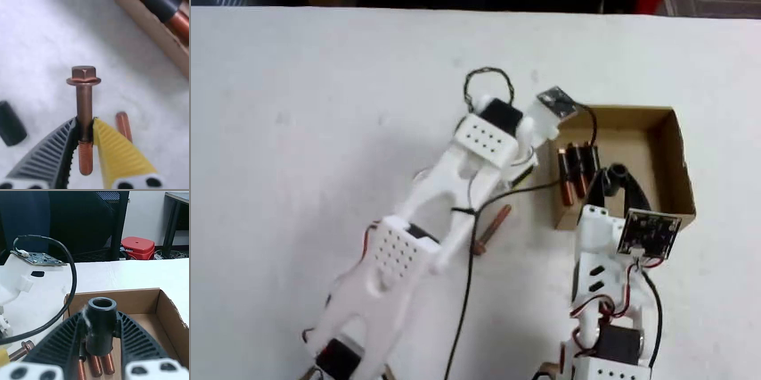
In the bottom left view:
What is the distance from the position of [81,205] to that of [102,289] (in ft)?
0.931

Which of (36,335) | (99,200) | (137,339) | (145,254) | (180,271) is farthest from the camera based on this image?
(145,254)

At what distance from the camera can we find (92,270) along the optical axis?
422 mm

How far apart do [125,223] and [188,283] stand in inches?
57.21

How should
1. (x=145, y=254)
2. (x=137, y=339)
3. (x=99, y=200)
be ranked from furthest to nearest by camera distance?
1. (x=145, y=254)
2. (x=99, y=200)
3. (x=137, y=339)

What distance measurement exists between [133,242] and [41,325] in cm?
112.9

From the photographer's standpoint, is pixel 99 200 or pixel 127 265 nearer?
pixel 127 265

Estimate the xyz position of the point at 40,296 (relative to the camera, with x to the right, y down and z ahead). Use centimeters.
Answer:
(-10.1, 2.1, 34.5)

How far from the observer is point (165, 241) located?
67.90 inches

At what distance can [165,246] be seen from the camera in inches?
68.64

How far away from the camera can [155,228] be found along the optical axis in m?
1.743

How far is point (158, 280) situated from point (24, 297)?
0.274m

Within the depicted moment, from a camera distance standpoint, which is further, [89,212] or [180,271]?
[89,212]

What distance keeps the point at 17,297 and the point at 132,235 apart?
1604mm

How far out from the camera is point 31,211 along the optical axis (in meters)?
0.434

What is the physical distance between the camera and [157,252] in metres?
1.840

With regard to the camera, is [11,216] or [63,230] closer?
[11,216]

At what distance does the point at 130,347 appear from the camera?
90 mm

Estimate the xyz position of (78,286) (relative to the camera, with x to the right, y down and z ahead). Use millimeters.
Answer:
(-33, 1, 369)

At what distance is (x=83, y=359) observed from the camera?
222 mm

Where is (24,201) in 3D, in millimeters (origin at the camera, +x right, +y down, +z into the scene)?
(-159, -192, 424)

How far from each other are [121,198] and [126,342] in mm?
518

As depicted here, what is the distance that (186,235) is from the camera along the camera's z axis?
1782 millimetres
